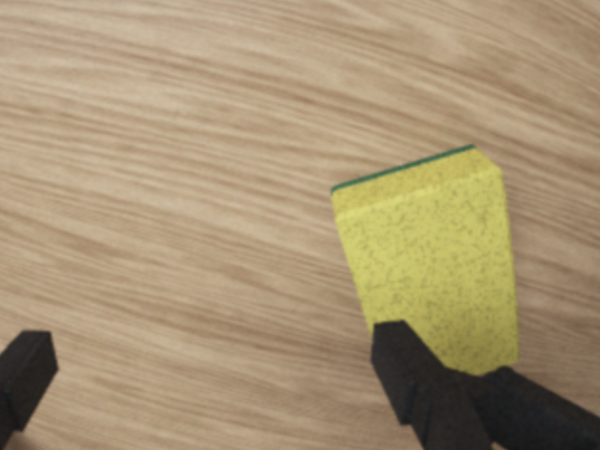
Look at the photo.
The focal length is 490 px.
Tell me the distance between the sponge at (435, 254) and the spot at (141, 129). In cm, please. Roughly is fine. I'd say 15 centimeters.
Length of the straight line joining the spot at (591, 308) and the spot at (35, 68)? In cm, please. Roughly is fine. roughly 34 centimeters
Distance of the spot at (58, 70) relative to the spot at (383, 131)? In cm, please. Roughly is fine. Just about 16 centimeters.
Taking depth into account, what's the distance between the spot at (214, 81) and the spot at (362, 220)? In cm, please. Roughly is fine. Estimated: 9 centimeters.
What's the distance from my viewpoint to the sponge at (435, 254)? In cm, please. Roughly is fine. About 21 centimeters from the camera.
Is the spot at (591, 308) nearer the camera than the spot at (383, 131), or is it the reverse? The nearer one is the spot at (383, 131).
